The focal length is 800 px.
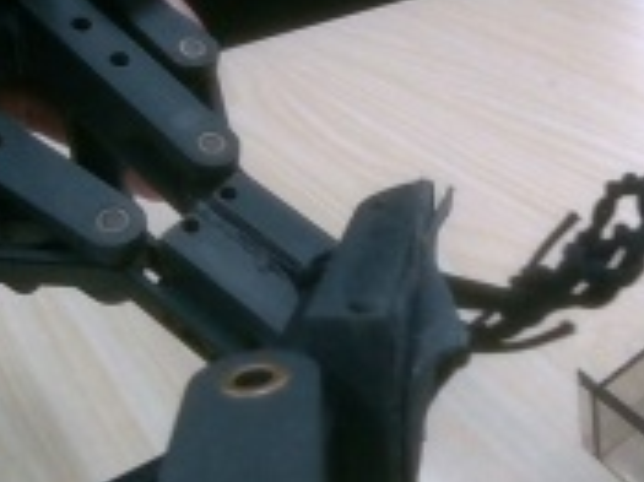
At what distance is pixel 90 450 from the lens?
0.282 meters

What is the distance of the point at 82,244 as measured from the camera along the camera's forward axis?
0.137 metres

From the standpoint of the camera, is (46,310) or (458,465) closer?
(458,465)

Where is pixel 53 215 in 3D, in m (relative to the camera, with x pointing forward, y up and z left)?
(0.137, 0.004, 0.041)

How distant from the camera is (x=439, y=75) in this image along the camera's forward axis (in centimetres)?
47.6

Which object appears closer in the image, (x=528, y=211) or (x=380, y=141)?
(x=528, y=211)

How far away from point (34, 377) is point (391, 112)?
0.223 m

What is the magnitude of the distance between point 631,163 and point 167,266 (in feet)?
0.949

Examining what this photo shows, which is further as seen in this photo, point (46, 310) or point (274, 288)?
point (46, 310)

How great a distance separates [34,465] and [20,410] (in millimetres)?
27

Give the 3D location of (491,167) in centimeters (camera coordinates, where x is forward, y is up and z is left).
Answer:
(38.6, 3.6, -8.3)

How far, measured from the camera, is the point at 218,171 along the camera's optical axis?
0.149 m

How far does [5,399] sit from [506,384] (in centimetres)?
17.3

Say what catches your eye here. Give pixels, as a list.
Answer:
- cord (598, 248)

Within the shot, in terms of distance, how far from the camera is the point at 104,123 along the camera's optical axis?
16.2 centimetres

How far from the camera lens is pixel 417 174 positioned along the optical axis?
1.271ft

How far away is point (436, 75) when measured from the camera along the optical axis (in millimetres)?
477

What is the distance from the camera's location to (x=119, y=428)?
0.287 metres
